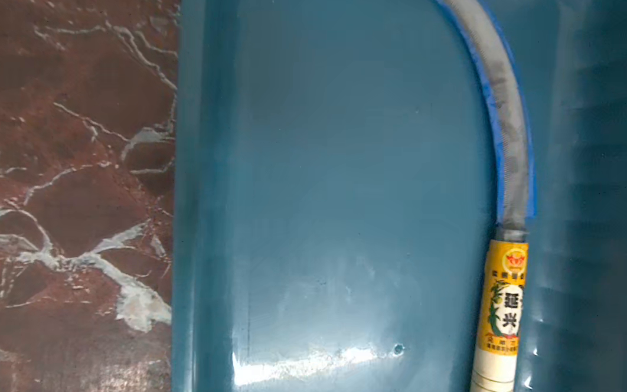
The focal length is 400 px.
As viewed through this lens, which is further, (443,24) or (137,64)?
(443,24)

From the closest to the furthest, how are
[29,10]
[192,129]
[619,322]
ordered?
[192,129], [29,10], [619,322]

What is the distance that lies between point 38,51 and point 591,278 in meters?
0.315

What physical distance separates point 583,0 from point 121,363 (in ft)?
1.066

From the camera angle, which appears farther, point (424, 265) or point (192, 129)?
point (424, 265)

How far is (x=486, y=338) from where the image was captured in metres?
0.237

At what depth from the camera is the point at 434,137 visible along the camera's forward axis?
23.3cm

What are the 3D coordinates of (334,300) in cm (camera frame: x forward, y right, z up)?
(22.3, 1.2, -5.6)

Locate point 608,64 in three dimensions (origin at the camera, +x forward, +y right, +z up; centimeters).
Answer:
(23.7, 17.2, 7.1)

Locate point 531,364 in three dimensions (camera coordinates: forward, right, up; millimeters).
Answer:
(266, 147, -107)

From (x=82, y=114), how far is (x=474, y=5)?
0.698 feet

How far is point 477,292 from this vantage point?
0.250 metres

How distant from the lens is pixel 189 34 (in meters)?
0.130

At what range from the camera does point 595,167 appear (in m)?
0.241

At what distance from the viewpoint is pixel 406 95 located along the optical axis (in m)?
0.226

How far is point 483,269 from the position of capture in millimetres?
250

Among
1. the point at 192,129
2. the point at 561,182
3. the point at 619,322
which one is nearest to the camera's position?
the point at 192,129

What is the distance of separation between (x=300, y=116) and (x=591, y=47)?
183mm

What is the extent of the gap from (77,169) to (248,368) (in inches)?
5.06

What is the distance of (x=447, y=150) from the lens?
0.236 meters

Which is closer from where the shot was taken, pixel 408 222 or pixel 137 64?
pixel 137 64

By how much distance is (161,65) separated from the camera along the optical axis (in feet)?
0.635

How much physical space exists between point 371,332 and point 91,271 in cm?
15.4
